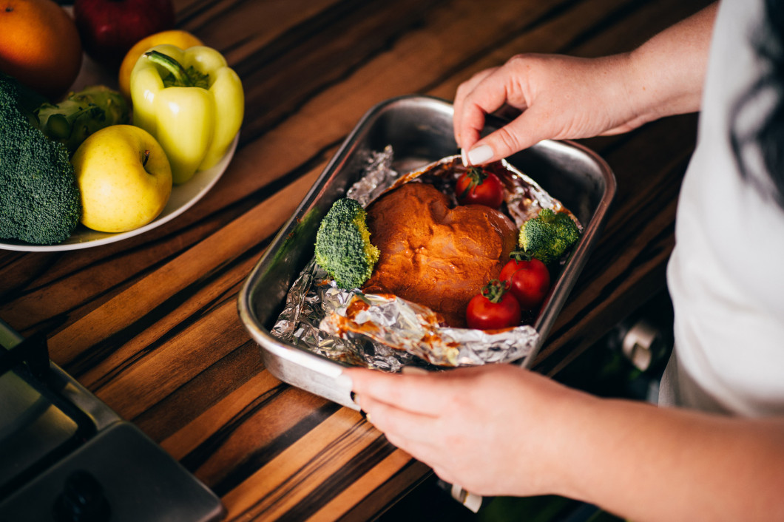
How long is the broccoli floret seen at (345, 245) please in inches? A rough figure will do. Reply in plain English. Estimated 3 inches.
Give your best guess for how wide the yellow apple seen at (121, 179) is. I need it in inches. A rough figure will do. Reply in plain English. Close to 3 inches.
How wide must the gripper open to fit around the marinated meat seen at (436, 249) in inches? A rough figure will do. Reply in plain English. It's about 4 inches across.
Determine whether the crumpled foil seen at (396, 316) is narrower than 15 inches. Yep.
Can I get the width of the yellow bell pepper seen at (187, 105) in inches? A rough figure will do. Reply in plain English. 4 inches
